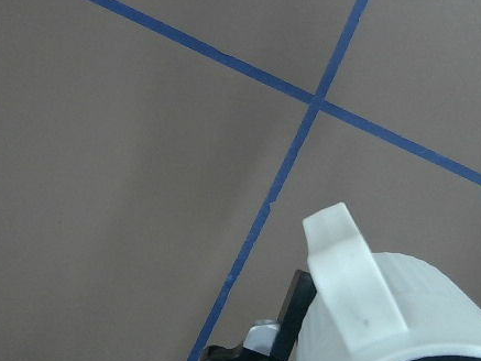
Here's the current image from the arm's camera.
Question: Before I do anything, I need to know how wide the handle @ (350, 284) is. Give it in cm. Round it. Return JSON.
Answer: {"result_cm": 2}

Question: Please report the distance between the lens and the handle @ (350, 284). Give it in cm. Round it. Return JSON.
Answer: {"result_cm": 17}

